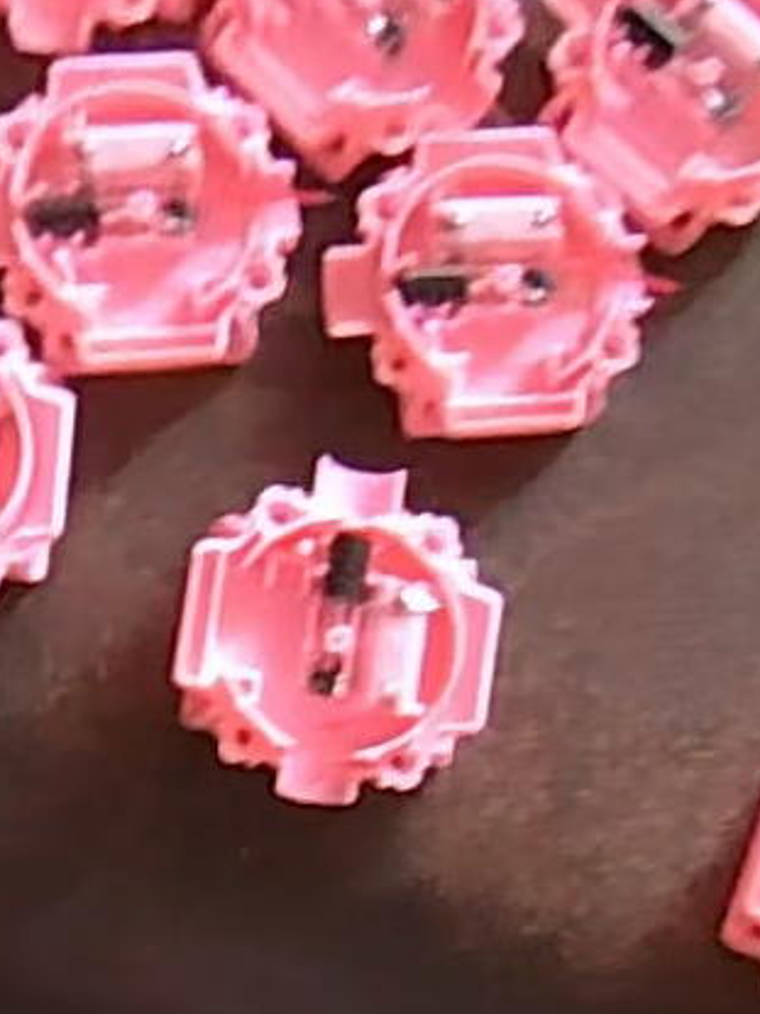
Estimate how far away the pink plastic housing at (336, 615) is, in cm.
25.5
